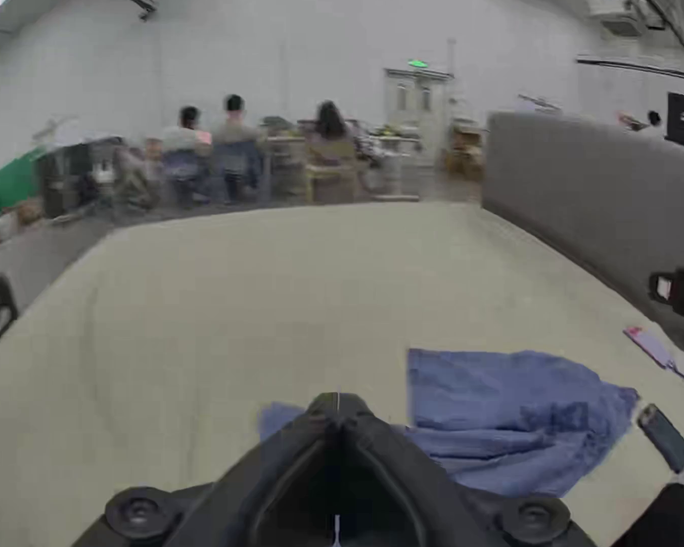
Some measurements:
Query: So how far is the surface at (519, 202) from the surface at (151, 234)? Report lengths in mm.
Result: 1699 mm
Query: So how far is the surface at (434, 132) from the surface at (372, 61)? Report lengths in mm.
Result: 2165 mm
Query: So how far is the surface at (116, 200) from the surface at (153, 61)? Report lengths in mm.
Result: 3572 mm
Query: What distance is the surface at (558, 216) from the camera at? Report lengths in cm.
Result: 91.7 cm
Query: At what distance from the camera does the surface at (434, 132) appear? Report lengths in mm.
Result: 5973 mm
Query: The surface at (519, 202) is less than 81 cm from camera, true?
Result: No
